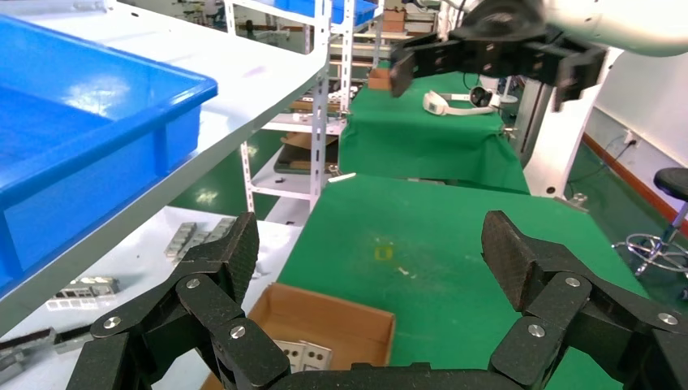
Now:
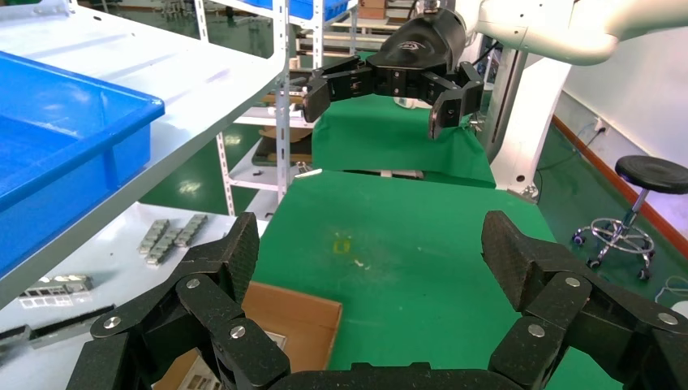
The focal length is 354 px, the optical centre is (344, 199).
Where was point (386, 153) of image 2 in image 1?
[417, 159]
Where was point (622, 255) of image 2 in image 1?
[662, 273]
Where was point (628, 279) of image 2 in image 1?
[668, 298]
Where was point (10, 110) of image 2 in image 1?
[51, 94]
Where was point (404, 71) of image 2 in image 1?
[499, 42]
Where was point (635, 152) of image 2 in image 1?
[670, 164]
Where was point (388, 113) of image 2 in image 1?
[417, 119]
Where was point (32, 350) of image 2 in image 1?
[56, 355]
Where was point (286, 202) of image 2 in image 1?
[321, 206]
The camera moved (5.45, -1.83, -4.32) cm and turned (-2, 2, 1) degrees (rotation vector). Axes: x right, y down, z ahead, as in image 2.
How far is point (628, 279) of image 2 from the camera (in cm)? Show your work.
Same point in image 1: (668, 298)
Lens distortion: small
Corrected for the turn = (668, 298) rotated by (2, -2, -1) degrees = (645, 277)
Disparity in x = 645 − 628 = 17 px
Pixels from centre = 645 − 344 = 301 px
Depth = (focal length × move right − pixels from centre × move ahead) / disparity = (354 × 5.45 − 301 × (-4.32)) / 17 = (1929.3 − (-1300.32)) / 17 = 3229.62 / 17 = 190.0 cm
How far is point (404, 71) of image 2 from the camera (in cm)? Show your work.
Same point in image 1: (499, 42)
Lens distortion: small
Corrected for the turn = (499, 42) rotated by (2, -2, -1) degrees = (484, 27)
Disparity in x = 484 − 404 = 80 px
Pixels from centre = 484 − 344 = 140 px
Depth = (focal length × move right − pixels from centre × move ahead) / disparity = (354 × 5.45 − 140 × (-4.32)) / 80 = (1929.3 − (-604.8)) / 80 = 2534.1 / 80 = 31.7 cm
